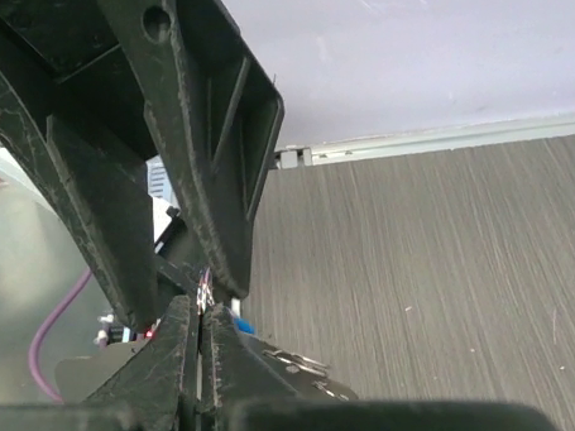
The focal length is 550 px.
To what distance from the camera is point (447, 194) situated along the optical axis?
2.148 ft

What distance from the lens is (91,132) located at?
0.611ft

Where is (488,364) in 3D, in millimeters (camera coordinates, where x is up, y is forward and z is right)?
(-136, 514, 180)

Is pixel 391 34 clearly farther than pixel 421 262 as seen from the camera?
Yes

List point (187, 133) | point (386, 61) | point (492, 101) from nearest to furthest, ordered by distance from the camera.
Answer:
point (187, 133)
point (386, 61)
point (492, 101)

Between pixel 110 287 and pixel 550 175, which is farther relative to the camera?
pixel 550 175

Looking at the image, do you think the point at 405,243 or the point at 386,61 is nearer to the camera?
the point at 405,243

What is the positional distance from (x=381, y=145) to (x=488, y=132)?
0.130 m

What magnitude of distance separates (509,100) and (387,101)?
159 millimetres

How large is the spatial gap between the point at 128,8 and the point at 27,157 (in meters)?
0.057

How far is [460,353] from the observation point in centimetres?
52.4

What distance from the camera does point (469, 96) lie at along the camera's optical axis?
0.761 metres

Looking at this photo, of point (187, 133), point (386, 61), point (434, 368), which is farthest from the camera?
point (386, 61)

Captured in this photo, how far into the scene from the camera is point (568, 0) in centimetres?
66.9

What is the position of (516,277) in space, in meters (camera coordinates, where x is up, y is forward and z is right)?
(-0.063, 0.573, 0.224)

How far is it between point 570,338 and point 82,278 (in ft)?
1.665

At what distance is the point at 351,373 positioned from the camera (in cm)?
51.8

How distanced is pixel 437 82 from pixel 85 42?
633 millimetres

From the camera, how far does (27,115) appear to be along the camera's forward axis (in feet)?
0.523

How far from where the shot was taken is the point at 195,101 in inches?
6.51

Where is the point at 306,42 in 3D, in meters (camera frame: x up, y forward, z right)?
(0.208, 0.683, 0.020)

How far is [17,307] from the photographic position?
60.0 cm

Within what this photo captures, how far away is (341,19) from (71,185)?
1.841ft
